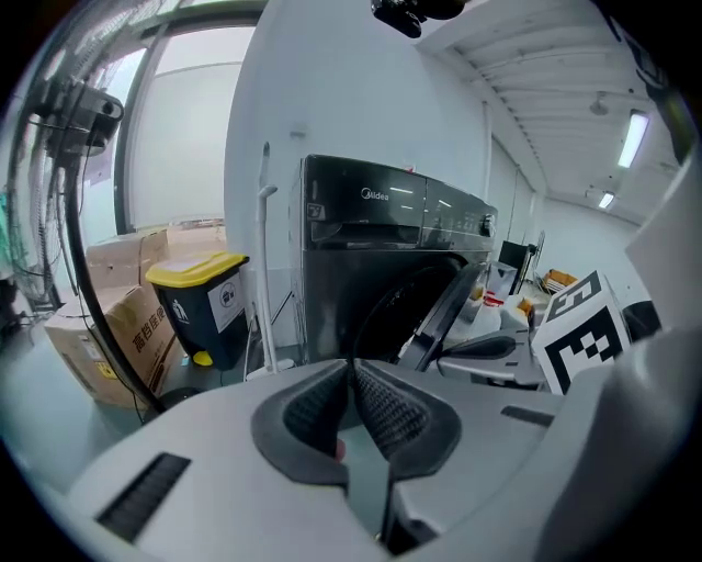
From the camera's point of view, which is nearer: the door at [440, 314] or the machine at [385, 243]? The door is closer.
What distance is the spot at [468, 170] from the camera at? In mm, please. About 1372 millimetres.
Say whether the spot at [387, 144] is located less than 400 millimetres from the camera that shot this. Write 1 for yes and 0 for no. 0
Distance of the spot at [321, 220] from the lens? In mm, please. It's about 231 millimetres away.
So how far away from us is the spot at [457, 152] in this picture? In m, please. It's about 1.231 metres away.
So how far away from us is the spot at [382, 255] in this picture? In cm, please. The camera is 28.3 centimetres from the spot at [382, 255].
